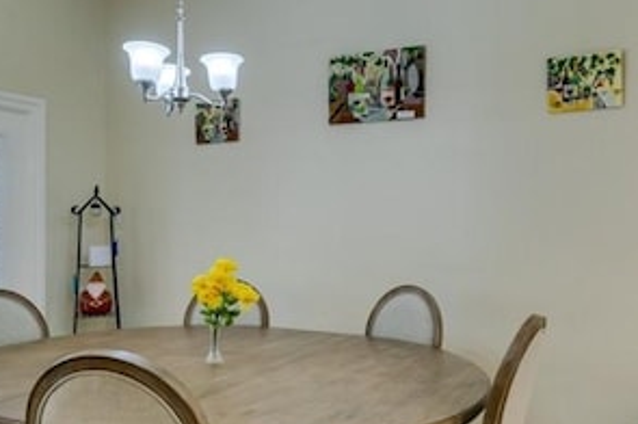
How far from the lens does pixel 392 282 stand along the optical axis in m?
3.42

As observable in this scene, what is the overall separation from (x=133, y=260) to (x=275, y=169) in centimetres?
135

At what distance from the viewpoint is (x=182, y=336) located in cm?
287

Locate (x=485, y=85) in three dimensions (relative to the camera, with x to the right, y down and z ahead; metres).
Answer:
(0.91, -0.68, 3.18)

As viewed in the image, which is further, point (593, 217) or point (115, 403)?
point (593, 217)

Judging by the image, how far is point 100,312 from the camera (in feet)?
14.1

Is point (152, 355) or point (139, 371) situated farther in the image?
point (152, 355)

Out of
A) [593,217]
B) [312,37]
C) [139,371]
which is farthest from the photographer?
[312,37]

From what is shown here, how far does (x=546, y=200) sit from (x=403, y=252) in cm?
84

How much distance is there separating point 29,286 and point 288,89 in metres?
2.09

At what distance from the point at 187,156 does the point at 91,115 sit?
0.83 metres

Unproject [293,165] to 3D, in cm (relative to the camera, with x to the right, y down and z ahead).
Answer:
(-15, -29, 377)

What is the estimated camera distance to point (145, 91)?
239 cm

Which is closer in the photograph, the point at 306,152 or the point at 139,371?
the point at 139,371

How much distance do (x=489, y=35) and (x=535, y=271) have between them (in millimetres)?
1282

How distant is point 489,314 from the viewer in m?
3.15

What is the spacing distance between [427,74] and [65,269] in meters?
2.76

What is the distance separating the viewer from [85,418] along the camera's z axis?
4.67 feet

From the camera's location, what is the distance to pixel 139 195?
4408mm

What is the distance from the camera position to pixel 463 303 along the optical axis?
3.22 m

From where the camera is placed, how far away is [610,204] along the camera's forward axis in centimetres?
287

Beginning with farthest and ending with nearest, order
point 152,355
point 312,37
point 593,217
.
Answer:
point 312,37
point 593,217
point 152,355

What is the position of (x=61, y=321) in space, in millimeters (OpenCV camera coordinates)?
(-1742, 751, 4257)
